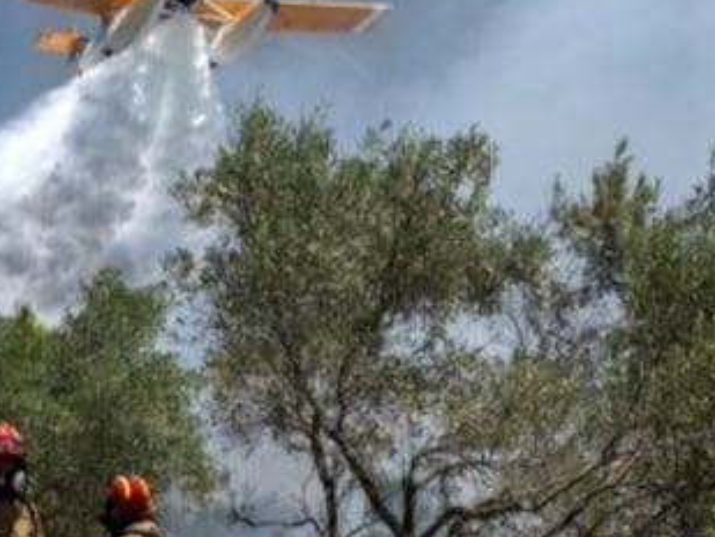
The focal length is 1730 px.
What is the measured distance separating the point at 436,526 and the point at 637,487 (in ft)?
5.28

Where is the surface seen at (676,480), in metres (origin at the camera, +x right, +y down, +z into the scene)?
(2.44, 1.64, 13.65)

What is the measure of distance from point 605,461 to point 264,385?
107 inches

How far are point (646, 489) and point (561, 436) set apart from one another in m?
0.77

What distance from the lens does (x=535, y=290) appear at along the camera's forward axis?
1523 cm

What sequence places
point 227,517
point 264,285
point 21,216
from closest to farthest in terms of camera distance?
point 264,285
point 227,517
point 21,216

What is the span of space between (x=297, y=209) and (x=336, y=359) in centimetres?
122

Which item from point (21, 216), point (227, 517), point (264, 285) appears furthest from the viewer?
point (21, 216)

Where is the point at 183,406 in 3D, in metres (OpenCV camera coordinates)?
(-1.80, 1.43, 17.90)

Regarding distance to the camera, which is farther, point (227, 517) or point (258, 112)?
point (227, 517)

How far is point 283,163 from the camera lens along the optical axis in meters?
13.7

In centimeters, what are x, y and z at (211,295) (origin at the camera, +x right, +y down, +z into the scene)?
(-118, 21, 1406)

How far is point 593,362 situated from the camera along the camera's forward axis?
15325 mm

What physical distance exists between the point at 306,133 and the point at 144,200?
2590 cm

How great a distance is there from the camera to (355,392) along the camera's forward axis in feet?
44.9

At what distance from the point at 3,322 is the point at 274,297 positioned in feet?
19.1

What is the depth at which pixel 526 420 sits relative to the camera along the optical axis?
13755mm

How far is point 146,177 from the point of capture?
39719 millimetres

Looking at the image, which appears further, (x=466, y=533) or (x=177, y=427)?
(x=177, y=427)

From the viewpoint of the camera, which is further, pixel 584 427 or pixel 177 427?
pixel 177 427

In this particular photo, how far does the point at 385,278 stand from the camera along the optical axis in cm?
1348

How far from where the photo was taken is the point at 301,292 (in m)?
13.3

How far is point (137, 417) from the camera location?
56.6 ft
